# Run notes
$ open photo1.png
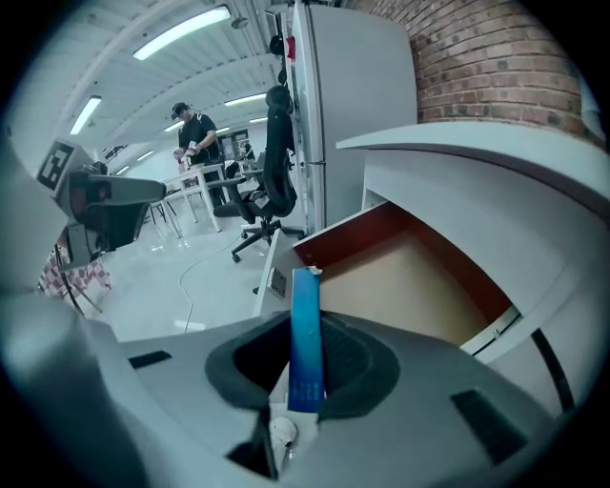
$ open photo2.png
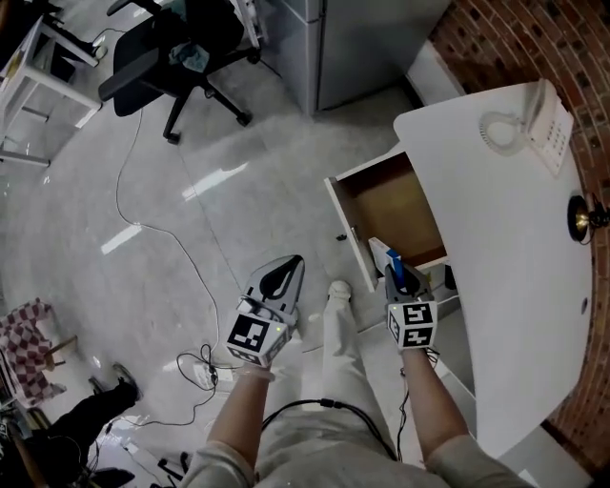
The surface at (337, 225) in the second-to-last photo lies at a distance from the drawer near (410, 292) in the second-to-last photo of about 0.197 m.
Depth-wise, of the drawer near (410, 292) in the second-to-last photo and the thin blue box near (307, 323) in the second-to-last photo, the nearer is the thin blue box.
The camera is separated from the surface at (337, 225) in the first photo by 0.313 m.
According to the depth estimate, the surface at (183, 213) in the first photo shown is 2.468 m from the camera.
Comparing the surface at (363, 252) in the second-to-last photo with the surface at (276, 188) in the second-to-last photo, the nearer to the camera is the surface at (363, 252) in the second-to-last photo.
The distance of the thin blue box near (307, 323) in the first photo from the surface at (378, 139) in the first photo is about 0.165 m.
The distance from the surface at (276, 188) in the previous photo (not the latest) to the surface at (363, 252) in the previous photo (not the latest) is 0.715 m.
